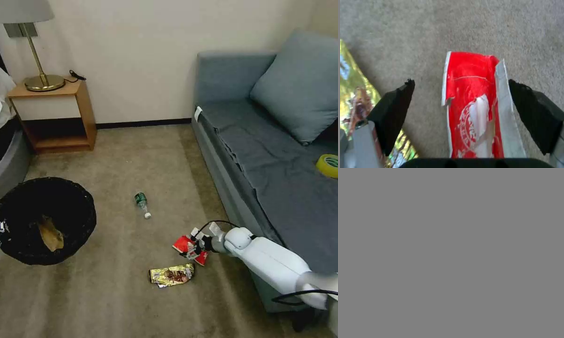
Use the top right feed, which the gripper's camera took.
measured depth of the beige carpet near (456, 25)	19 cm
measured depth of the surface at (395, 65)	18 cm
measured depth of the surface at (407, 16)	19 cm
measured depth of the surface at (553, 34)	18 cm
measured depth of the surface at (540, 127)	8 cm
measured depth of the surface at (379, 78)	17 cm
